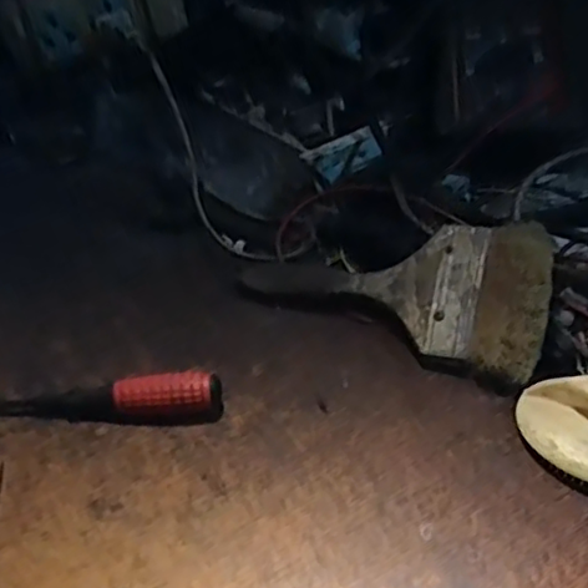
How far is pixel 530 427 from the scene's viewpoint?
0.418 m

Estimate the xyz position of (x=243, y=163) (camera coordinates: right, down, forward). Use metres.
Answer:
(-0.040, -0.106, 0.655)

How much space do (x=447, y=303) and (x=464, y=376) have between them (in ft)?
0.154

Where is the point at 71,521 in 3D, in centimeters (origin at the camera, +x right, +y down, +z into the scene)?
(-11.1, 11.4, 39.2)

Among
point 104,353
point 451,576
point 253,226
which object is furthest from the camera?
point 253,226

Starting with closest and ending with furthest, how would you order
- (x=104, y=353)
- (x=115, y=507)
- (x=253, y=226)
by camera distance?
(x=115, y=507)
(x=104, y=353)
(x=253, y=226)

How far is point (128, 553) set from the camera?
1.230 ft

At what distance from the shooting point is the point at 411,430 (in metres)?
0.436

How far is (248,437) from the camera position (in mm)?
433

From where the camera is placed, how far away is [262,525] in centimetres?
38.5

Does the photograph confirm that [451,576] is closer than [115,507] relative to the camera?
Yes

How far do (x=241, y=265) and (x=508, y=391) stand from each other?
207mm

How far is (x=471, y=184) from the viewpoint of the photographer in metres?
0.624

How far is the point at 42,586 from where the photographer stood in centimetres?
36.3

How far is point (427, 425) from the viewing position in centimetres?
43.9

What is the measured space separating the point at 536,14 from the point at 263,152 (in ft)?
0.827

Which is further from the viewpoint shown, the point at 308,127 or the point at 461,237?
the point at 308,127

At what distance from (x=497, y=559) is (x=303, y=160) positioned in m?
0.358

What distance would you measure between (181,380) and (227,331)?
2.84 inches

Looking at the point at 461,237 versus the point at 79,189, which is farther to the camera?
the point at 79,189

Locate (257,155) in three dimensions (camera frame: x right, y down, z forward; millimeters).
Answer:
(-29, -113, 655)

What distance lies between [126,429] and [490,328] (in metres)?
0.217

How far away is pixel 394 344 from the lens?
491mm
